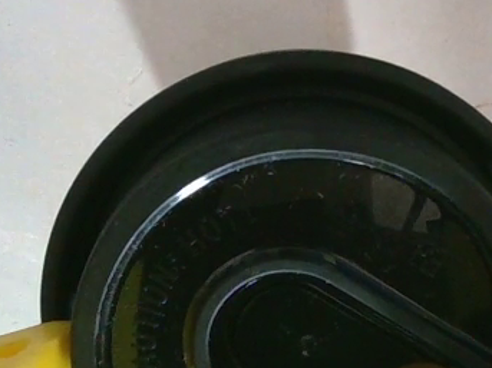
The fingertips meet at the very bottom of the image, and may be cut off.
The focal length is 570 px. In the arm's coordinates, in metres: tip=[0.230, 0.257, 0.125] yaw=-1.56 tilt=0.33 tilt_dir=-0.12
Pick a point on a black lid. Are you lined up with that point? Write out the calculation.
Black lid: at (310, 310)
Going straight down, the gripper lands at: (307, 352)
Gap right in the picture ≈ 0.000 m
Gap up in the picture ≈ 0.011 m
Picture right, in the arm's axes = (cos(yaw), sin(yaw)) = (cos(-1.56), sin(-1.56)) = (0.011, -1.000)
Picture up, in the arm's axes = (-sin(yaw), cos(yaw)) = (1.000, 0.011)
Move = gap right × picture right + gap up × picture up = 0.000 × (0.011, -1.000) + 0.011 × (1.000, 0.011) = (0.011, 0.000) m
Target = tip + move = (0.230, 0.257) + (0.011, 0.000) = (0.241, 0.257) m
Distance to move = √(0.011² + 0.000²) = 0.011 m
Lined up (within 0.02 m)? 0.011 < 0.02, so yes
